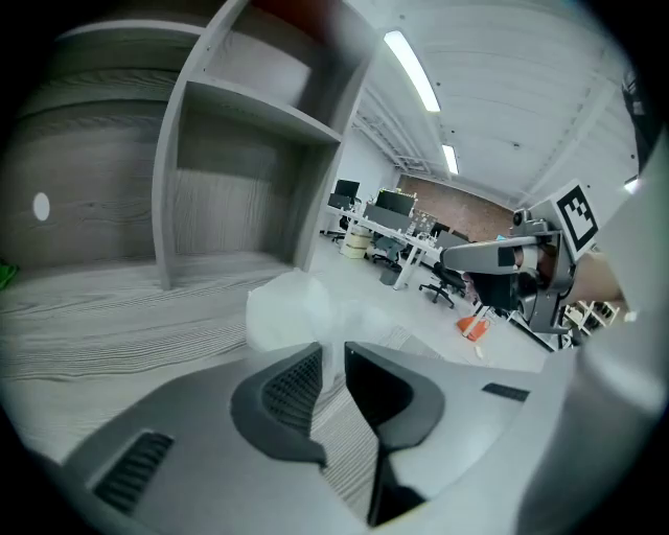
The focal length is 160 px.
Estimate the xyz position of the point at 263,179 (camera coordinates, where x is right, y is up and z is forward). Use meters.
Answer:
(-0.153, 0.192, 0.296)

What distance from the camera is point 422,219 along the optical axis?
2022mm

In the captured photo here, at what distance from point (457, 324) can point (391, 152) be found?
4113 millimetres

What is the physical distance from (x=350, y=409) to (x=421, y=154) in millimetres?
4767

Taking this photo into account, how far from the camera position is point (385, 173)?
4.073 metres

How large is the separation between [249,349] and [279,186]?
0.331 metres

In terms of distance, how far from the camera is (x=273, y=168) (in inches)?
11.66

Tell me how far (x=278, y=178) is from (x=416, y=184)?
208.72 inches

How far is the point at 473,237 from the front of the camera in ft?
11.582

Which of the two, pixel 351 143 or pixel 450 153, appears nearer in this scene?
pixel 450 153

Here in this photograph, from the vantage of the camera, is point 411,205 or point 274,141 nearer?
point 274,141

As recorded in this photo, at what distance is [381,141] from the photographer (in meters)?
3.053

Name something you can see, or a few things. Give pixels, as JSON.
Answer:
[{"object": "pack", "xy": [291, 313]}]

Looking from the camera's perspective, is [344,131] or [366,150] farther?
[366,150]

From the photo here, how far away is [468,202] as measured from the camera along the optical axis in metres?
3.431

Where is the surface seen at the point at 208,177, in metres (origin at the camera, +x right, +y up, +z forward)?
(-0.234, 0.169, 0.220)

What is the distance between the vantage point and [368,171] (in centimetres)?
365.6

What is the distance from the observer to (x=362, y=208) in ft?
8.628
